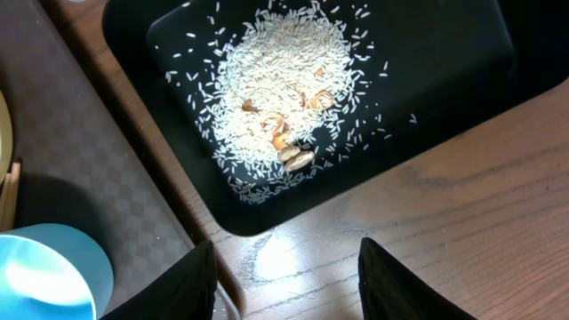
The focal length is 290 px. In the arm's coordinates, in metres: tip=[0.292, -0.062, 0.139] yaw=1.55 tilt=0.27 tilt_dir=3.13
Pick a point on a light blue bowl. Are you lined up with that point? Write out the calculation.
Light blue bowl: at (56, 271)
Going straight down, the gripper lands at: (283, 171)
Error right in the picture ≈ -0.205 m
Error up in the picture ≈ -0.094 m
Picture right, in the arm's axes = (cos(yaw), sin(yaw)) = (cos(1.55), sin(1.55)) = (0.021, 1.000)
Picture up, in the arm's axes = (-sin(yaw), cos(yaw)) = (-1.000, 0.021)
Move = error right * picture right + error up * picture up = -0.205 * (0.021, 1.000) + (-0.094) * (-1.000, 0.021) = (0.090, -0.207) m
Target = tip + move = (0.292, -0.062) + (0.090, -0.207) = (0.382, -0.269) m
Length of the move = sqrt(0.090^2 + (-0.207)^2) = 0.226 m
Lined up (within 0.02 m)? 0.226 >= 0.02, so no
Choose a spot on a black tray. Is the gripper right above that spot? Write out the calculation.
Black tray: at (475, 52)
Going straight down, the gripper lands at: (283, 171)
Error right in the picture ≈ 0.148 m
Error up in the picture ≈ 0.096 m
Picture right, in the arm's axes = (cos(yaw), sin(yaw)) = (cos(1.55), sin(1.55)) = (0.021, 1.000)
Picture up, in the arm's axes = (-sin(yaw), cos(yaw)) = (-1.000, 0.021)
Move = error right * picture right + error up * picture up = 0.148 * (0.021, 1.000) + 0.096 * (-1.000, 0.021) = (-0.093, 0.150) m
Target = tip + move = (0.292, -0.062) + (-0.093, 0.150) = (0.199, 0.088) m
Length of the move = sqrt((-0.093)^2 + 0.150^2) = 0.176 m
Lined up (within 0.02 m)? 0.176 >= 0.02, so no
